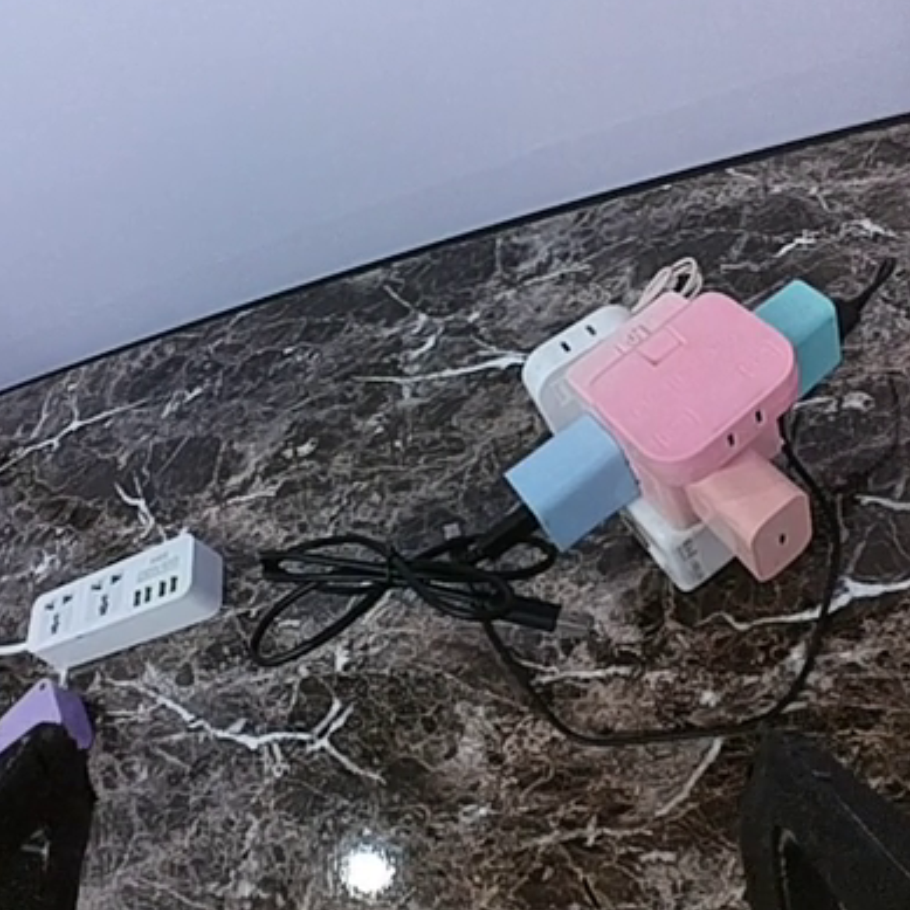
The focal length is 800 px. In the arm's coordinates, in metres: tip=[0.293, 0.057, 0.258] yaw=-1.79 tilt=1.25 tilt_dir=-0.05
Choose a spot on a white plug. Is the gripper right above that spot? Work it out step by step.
White plug: pixel (164, 590)
Going straight down, the gripper lands at: (707, 904)
Error right in the image ~ -0.289 m
Error up in the image ~ 0.203 m
Image right, in the arm's axes = (cos(yaw), sin(yaw)) = (cos(-1.79), sin(-1.79)) = (-0.217, -0.976)
Image up, in the arm's axes = (-sin(yaw), cos(yaw)) = (0.976, -0.217)
Move = error right * image right + error up * image up = -0.289 * (-0.217, -0.976) + 0.203 * (0.976, -0.217) = (0.261, 0.238) m
Target = tip + move = (0.293, 0.057) + (0.261, 0.238) = (0.554, 0.295) m
Length of the move = sqrt(0.261**2 + 0.238**2) = 0.353 m
Lined up (within 0.02 m)? 0.353 >= 0.02, so no
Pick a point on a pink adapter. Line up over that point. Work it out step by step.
Pink adapter: pixel (695, 384)
Going straight down, the gripper lands at: (707, 904)
Error right in the image ~ 0.044 m
Error up in the image ~ 0.150 m
Image right, in the arm's axes = (cos(yaw), sin(yaw)) = (cos(-1.79), sin(-1.79)) = (-0.217, -0.976)
Image up, in the arm's axes = (-sin(yaw), cos(yaw)) = (0.976, -0.217)
Move = error right * image right + error up * image up = 0.044 * (-0.217, -0.976) + 0.150 * (0.976, -0.217) = (0.137, -0.075) m
Target = tip + move = (0.293, 0.057) + (0.137, -0.075) = (0.430, -0.018) m
Length of the move = sqrt(0.137**2 + (-0.075)**2) = 0.156 m
Lined up before moving (within 0.02 m)? 0.156 >= 0.02, so no
